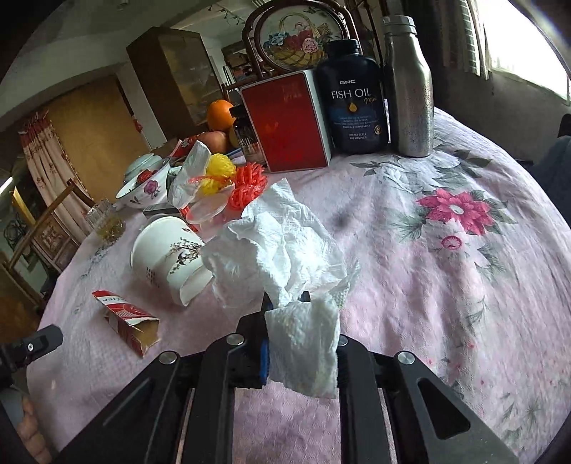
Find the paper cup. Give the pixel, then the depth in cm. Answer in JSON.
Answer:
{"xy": [168, 255], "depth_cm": 17.6}

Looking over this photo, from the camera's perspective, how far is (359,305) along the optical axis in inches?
5.67

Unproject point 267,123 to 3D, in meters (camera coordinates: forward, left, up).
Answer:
(0.272, 0.027, 0.166)

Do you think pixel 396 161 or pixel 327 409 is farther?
pixel 396 161

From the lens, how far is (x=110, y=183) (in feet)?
5.124

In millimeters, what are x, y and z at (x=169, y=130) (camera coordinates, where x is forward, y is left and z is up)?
(1988, 1320, 1266)

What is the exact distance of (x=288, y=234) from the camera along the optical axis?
0.392 feet

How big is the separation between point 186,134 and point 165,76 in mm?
749

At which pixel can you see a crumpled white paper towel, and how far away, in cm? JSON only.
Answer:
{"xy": [282, 261], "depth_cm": 10.8}

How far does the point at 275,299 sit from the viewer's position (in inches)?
3.78

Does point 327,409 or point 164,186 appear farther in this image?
point 164,186

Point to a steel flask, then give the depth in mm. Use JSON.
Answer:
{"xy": [409, 89], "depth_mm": 206}

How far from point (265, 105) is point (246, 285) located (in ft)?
0.813

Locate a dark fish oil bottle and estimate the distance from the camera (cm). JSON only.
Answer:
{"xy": [353, 100], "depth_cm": 24.0}

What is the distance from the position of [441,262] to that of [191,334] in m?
0.212

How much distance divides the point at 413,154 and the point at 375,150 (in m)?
0.059

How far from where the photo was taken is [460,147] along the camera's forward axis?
23.8 cm

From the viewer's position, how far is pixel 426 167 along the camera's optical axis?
0.236 m

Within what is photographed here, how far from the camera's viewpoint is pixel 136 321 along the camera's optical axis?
0.153 metres

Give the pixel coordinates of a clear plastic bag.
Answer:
(189,171)

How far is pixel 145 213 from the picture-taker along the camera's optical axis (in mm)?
285

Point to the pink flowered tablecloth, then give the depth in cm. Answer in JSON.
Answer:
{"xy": [446, 286], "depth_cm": 12.4}

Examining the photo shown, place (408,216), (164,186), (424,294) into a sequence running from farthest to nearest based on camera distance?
(164,186) > (408,216) > (424,294)
